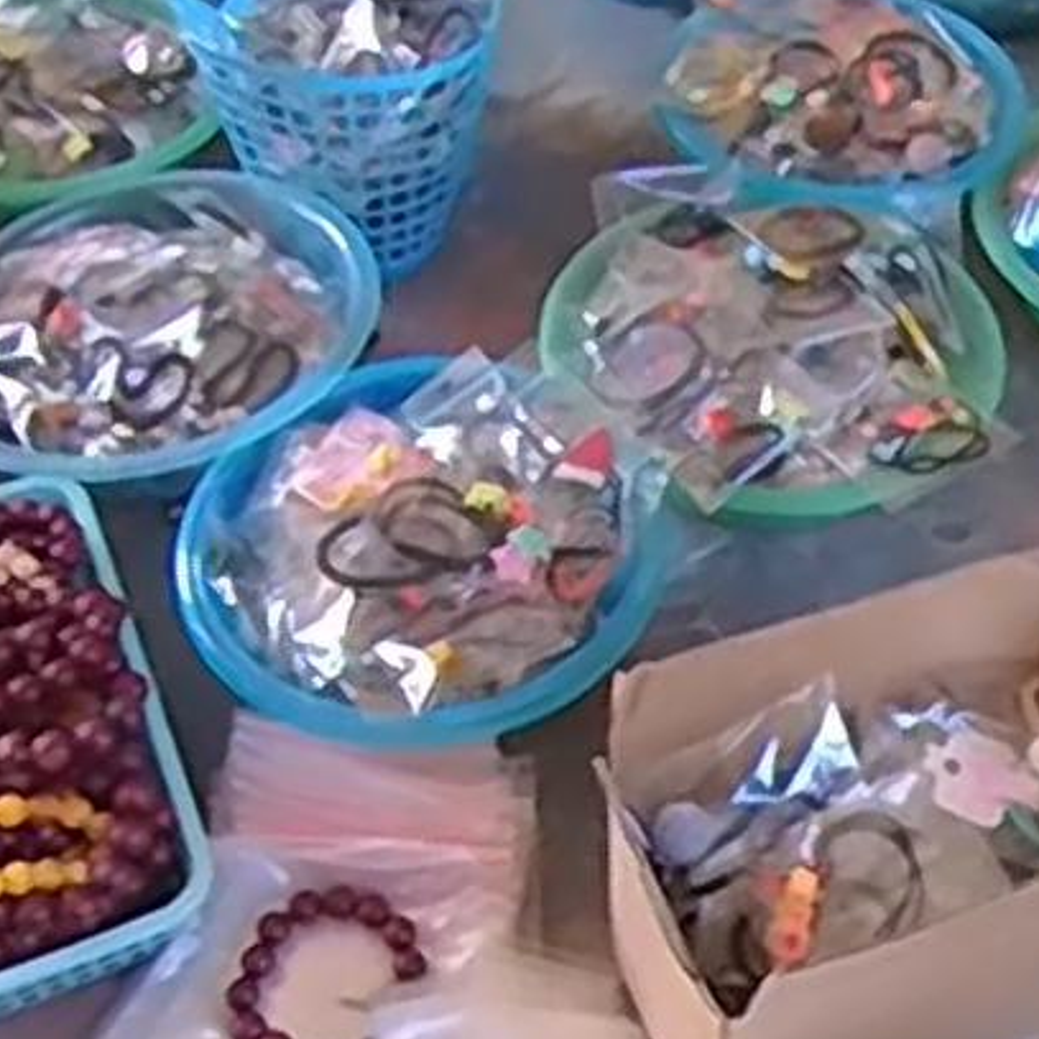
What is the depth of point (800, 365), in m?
0.894
